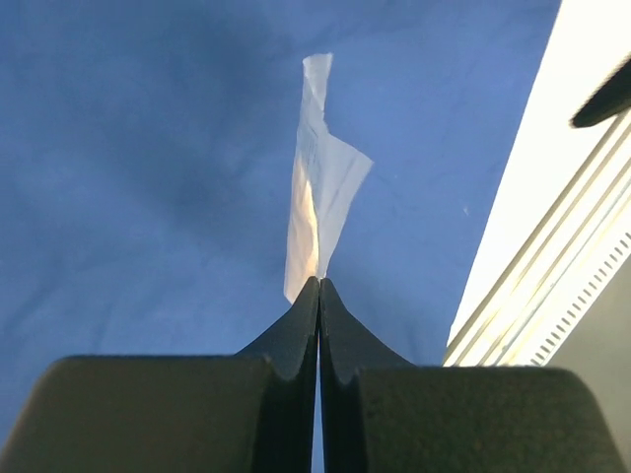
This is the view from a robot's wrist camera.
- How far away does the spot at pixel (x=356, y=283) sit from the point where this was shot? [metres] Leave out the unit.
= 0.399
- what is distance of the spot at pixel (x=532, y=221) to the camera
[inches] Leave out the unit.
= 17.3
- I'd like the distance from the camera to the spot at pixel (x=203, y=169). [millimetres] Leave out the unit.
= 342
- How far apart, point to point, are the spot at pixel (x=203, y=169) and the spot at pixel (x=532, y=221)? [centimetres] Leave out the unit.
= 36.4
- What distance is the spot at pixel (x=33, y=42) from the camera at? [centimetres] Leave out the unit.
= 29.3
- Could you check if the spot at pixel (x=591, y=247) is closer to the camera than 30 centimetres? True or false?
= false
